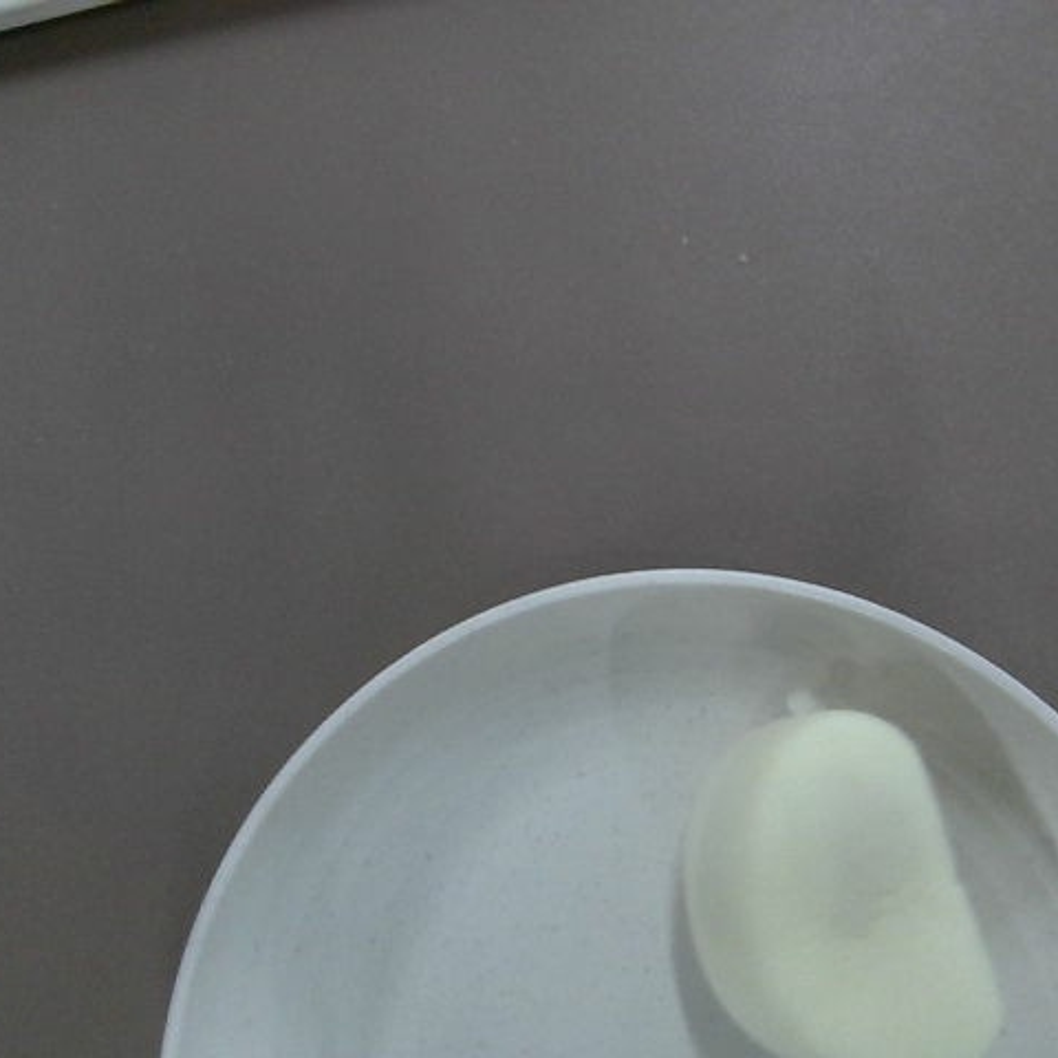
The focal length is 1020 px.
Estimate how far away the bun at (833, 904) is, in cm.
20.2
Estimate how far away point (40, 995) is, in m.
0.23
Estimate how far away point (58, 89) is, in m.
0.27
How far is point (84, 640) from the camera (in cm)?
24.4
